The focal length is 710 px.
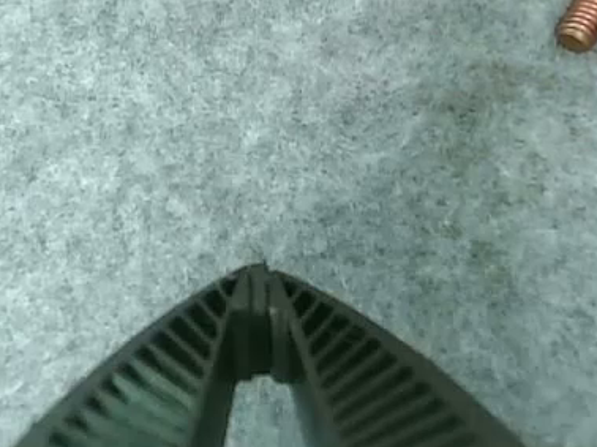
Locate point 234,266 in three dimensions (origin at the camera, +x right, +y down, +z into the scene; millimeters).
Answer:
(-14, 9, 158)

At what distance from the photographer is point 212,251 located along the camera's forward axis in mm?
159

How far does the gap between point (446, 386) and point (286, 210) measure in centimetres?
7.2

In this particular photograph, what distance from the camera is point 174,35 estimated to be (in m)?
0.169

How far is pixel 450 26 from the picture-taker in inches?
6.68

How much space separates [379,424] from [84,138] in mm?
103

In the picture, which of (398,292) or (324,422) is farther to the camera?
(398,292)

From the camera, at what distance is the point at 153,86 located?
0.546 feet

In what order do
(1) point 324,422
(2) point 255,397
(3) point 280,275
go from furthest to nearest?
(2) point 255,397 > (3) point 280,275 > (1) point 324,422

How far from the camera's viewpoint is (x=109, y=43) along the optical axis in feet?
0.553

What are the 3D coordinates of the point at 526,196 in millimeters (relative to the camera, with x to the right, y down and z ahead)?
(52, -6, 161)

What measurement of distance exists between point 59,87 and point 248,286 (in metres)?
0.076

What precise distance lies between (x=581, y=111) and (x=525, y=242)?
1.38 inches

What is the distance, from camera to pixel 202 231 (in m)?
0.160

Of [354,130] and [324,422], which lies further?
[354,130]

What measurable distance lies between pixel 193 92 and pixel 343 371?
8.7 cm

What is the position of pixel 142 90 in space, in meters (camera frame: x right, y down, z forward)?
(-0.037, -0.031, 0.166)

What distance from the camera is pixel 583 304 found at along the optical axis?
15.7cm

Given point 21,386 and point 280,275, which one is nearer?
point 280,275

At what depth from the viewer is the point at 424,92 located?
16.6cm

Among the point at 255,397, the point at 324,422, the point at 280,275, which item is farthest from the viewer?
the point at 255,397

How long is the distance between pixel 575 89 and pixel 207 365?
11.3cm

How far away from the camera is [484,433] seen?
0.291 feet
